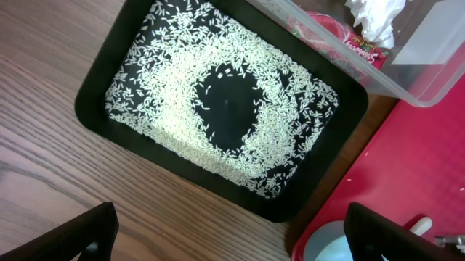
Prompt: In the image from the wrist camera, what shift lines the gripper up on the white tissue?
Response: right by 151 millimetres / up by 76 millimetres

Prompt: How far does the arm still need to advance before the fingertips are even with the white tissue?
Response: 207 millimetres

